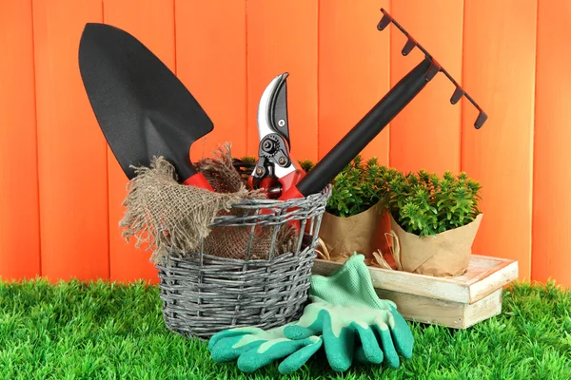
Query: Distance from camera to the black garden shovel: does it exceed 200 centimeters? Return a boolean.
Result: false
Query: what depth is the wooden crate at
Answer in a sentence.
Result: The distance between the lens and the wooden crate is 91.3 centimeters.
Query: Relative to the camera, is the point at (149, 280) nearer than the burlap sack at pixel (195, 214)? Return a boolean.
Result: false
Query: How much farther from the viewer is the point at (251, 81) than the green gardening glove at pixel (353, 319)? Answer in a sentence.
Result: Seen from the camera, the point at (251, 81) lies further off than the green gardening glove at pixel (353, 319) by about 21.0 centimeters.
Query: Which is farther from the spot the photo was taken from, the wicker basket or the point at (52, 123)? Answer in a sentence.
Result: Depth comparison of the wicker basket and the point at (52, 123): the farther is the point at (52, 123).
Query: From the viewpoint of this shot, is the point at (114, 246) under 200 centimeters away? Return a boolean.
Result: true
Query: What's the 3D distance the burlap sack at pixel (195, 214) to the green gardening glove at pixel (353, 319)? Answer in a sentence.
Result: The green gardening glove at pixel (353, 319) lies at a distance from the burlap sack at pixel (195, 214) of about 16.2 centimeters.
